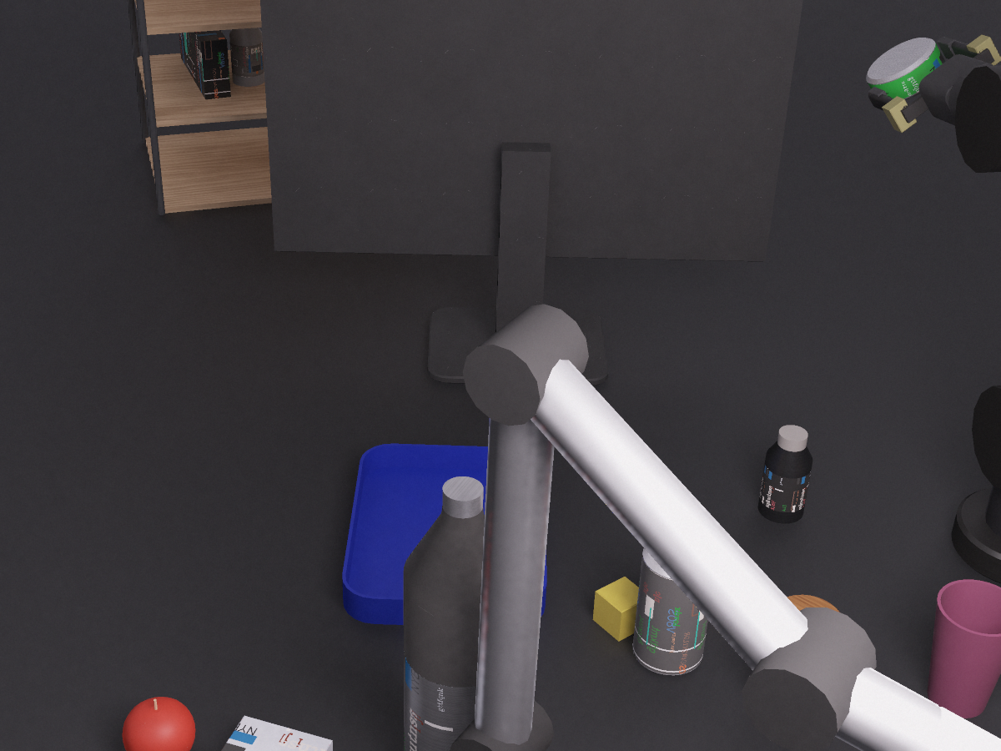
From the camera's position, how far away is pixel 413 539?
1513mm

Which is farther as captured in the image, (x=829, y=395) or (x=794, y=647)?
(x=829, y=395)

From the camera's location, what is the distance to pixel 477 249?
5.783 ft

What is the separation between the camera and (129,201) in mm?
2158

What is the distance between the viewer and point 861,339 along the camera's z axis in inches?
74.37

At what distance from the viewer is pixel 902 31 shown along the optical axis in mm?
2900

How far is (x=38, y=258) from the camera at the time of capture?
2003mm

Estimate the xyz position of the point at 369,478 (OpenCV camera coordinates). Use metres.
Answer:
(-0.142, 0.112, 1.599)

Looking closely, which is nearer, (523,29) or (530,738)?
(530,738)

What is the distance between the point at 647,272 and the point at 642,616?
2.541 feet

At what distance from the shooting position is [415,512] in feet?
5.09

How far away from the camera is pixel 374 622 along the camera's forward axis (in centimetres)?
140.7

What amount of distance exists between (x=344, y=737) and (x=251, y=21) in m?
1.11

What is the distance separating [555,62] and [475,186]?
0.18 m

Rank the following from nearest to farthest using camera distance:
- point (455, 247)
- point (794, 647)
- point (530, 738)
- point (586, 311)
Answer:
point (794, 647) < point (530, 738) < point (455, 247) < point (586, 311)

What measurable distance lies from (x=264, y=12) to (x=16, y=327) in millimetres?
544

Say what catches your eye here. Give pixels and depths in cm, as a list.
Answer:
- can (905, 68): 164.7 cm

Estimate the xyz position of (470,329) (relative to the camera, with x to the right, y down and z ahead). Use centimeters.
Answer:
(-3.7, -5.8, 186.0)
